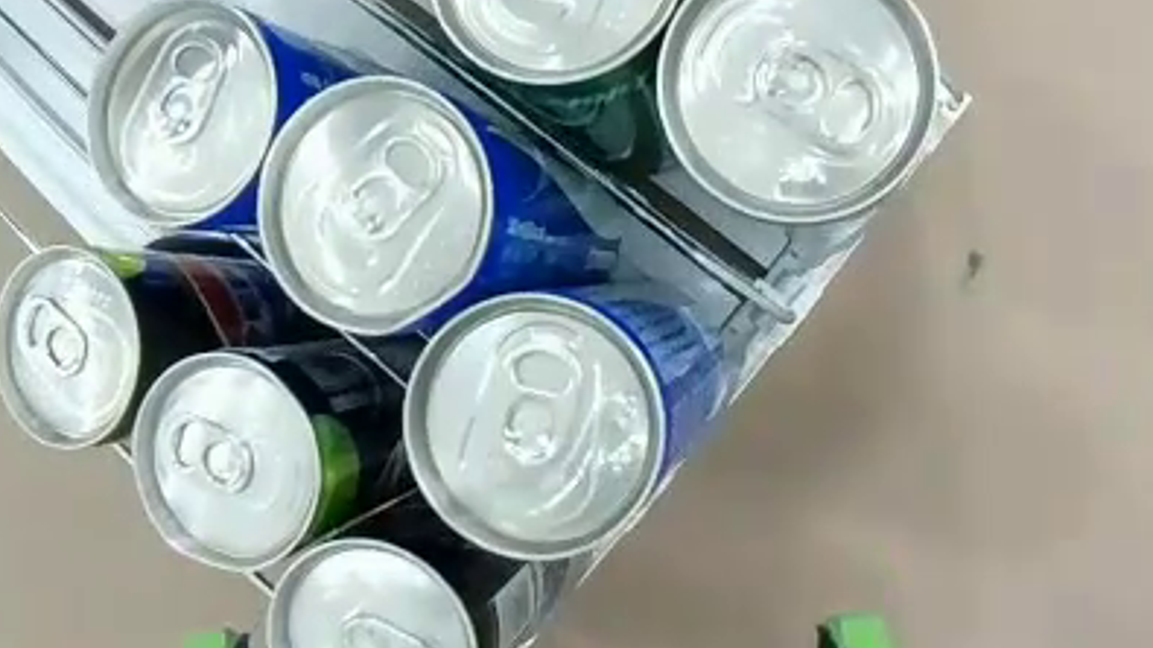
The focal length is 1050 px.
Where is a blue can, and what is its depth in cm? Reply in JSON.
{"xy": [407, 211], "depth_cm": 20.6}
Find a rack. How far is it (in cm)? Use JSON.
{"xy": [757, 278], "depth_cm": 32.2}
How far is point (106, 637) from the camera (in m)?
0.40
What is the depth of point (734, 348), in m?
0.32
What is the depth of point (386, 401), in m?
0.27
